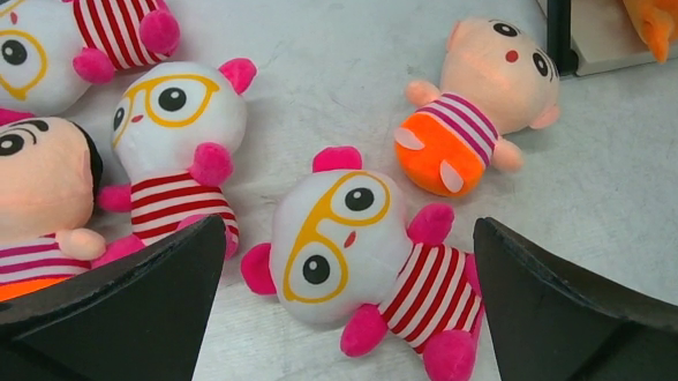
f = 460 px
The range from the camera to the bottom board seen at column 605, row 40 is 19 inches.
From the hand's current position, the bottom board seen at column 605, row 40 is to the right.
For alignment with the peach-headed striped doll seen at column 498, row 90, the direction of travel is right.
The along-axis distance from the fingertips to the peach-headed striped doll seen at column 498, row 90 works out to 8 inches.
